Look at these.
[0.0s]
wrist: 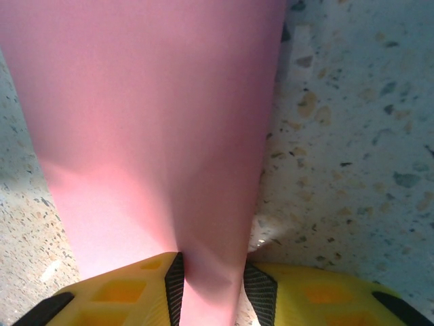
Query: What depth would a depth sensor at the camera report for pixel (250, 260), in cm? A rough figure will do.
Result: The camera sees pixel (250, 260) at a depth of 9 centimeters.
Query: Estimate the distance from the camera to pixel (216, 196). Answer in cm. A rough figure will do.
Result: The distance between the lens and pixel (216, 196) is 8 centimeters.
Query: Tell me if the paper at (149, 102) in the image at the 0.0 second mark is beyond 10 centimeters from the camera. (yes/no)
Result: no
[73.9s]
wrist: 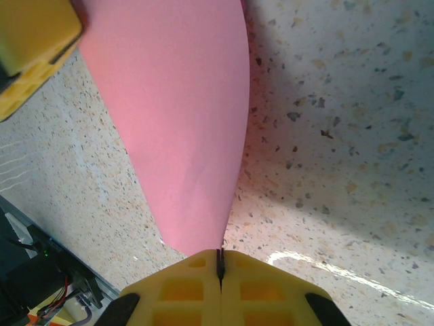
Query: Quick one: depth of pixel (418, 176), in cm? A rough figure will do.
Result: Pixel (418, 176) lies at roughly 7 centimeters from the camera.
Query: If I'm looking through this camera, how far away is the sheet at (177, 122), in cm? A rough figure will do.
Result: From the lens, the sheet at (177, 122) is about 12 centimeters away.
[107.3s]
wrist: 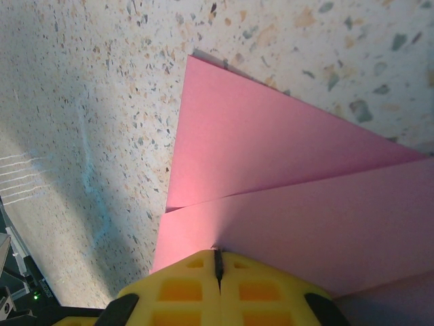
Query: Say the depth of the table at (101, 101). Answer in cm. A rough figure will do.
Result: The depth of the table at (101, 101) is 12 centimeters.
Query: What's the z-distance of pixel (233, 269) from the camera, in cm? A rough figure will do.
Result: The image puts pixel (233, 269) at a depth of 7 centimeters.
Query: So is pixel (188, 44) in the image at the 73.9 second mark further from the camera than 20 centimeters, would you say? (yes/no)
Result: no
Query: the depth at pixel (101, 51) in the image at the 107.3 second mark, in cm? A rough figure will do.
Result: Along the camera's viewing axis, pixel (101, 51) in the image at the 107.3 second mark is 11 centimeters out.
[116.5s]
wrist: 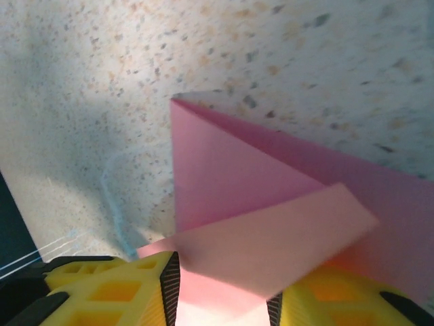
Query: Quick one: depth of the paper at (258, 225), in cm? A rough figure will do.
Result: The depth of the paper at (258, 225) is 9 centimeters.
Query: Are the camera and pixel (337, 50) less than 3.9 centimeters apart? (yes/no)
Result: no
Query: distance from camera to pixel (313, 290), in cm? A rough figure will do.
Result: Along the camera's viewing axis, pixel (313, 290) is 7 centimeters out.
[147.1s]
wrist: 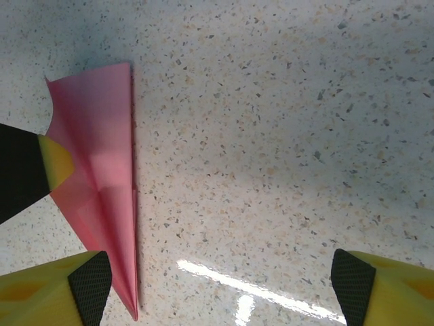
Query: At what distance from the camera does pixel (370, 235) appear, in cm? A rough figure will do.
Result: Pixel (370, 235) has a depth from the camera of 13 centimeters.
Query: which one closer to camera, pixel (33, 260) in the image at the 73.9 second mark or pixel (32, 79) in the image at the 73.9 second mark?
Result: Of pixel (33, 260) in the image at the 73.9 second mark and pixel (32, 79) in the image at the 73.9 second mark, the camera is closer to pixel (32, 79) in the image at the 73.9 second mark.
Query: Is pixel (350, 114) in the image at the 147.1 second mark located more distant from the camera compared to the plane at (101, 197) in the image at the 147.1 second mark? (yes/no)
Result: no
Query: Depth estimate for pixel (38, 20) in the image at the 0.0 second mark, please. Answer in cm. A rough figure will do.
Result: The distance from the camera to pixel (38, 20) in the image at the 0.0 second mark is 7 centimeters.
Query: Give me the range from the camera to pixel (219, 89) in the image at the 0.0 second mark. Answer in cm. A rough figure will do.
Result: The depth of pixel (219, 89) in the image at the 0.0 second mark is 6 centimeters.
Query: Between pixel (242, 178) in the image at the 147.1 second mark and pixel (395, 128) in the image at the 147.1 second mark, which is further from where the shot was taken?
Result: Between pixel (395, 128) in the image at the 147.1 second mark and pixel (242, 178) in the image at the 147.1 second mark, the one lying at greater depth is pixel (242, 178) in the image at the 147.1 second mark.
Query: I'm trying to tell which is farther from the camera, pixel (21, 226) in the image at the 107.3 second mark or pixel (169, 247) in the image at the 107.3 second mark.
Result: Seen from the camera, of pixel (21, 226) in the image at the 107.3 second mark and pixel (169, 247) in the image at the 107.3 second mark the further one is pixel (21, 226) in the image at the 107.3 second mark.
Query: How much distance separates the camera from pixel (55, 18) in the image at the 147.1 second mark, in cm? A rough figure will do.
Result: Relative to the camera, pixel (55, 18) in the image at the 147.1 second mark sits at a depth of 25 centimeters.
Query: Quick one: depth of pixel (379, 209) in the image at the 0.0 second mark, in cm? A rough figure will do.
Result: The camera sees pixel (379, 209) in the image at the 0.0 second mark at a depth of 6 centimeters.
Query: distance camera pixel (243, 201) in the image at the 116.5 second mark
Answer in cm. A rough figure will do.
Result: Pixel (243, 201) in the image at the 116.5 second mark has a depth from the camera of 9 centimeters.
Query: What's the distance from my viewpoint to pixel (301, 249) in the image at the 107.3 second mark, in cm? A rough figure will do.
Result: The range from the camera to pixel (301, 249) in the image at the 107.3 second mark is 7 centimeters.
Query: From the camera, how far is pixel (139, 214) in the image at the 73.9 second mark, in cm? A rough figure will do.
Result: Measured from the camera, pixel (139, 214) in the image at the 73.9 second mark is 19 centimeters away.
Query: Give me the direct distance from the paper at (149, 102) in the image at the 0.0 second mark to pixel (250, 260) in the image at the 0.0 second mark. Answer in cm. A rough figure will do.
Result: Between the paper at (149, 102) in the image at the 0.0 second mark and pixel (250, 260) in the image at the 0.0 second mark, the distance is 6 centimeters.
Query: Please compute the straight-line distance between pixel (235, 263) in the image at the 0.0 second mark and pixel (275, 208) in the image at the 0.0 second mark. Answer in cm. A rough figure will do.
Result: Measured in 3D, the distance from pixel (235, 263) in the image at the 0.0 second mark to pixel (275, 208) in the image at the 0.0 second mark is 3 centimeters.
